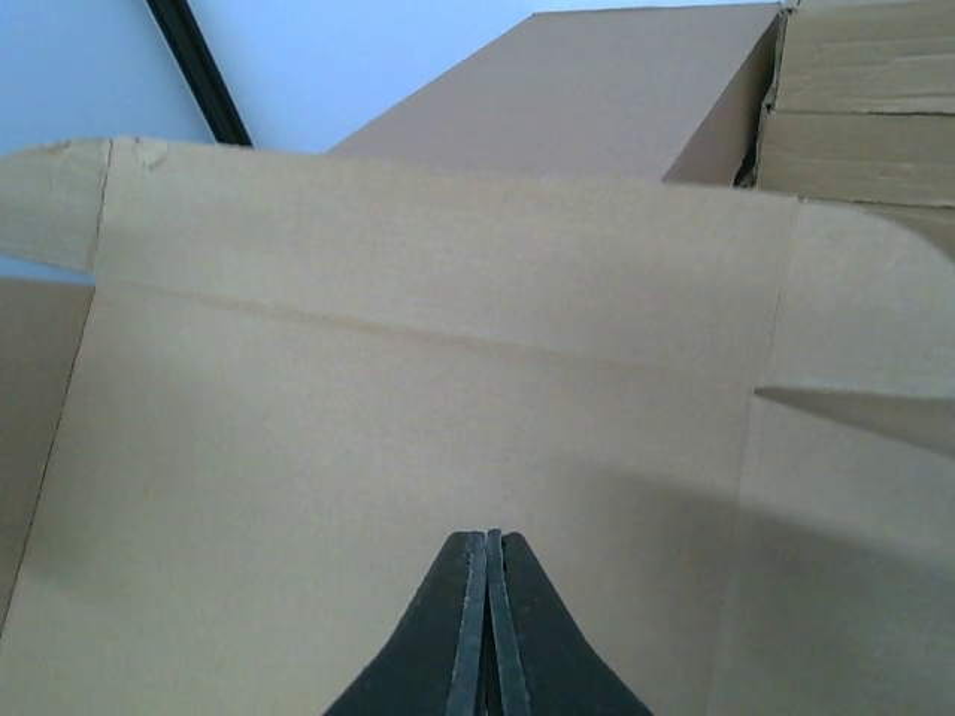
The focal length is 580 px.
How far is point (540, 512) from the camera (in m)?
0.182
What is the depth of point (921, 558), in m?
0.145
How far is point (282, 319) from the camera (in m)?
0.213
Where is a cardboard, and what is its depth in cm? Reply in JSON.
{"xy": [346, 361], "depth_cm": 20.5}
